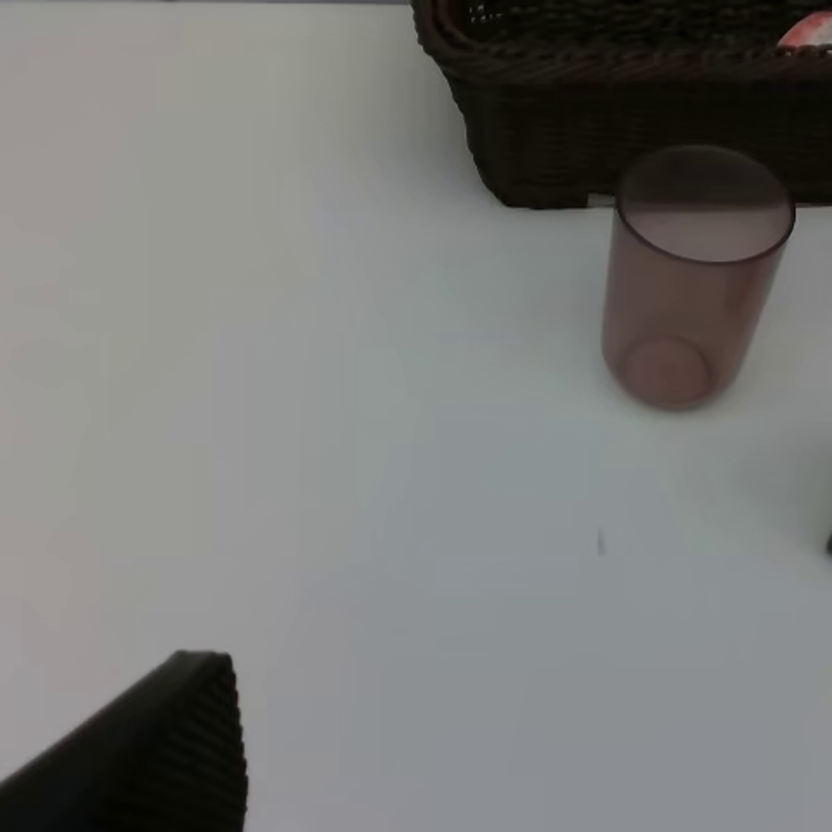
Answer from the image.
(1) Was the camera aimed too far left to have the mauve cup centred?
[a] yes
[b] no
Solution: [a]
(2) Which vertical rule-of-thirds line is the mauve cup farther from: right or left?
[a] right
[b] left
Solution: [b]
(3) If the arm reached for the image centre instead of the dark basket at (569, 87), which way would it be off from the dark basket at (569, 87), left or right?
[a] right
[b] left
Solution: [b]
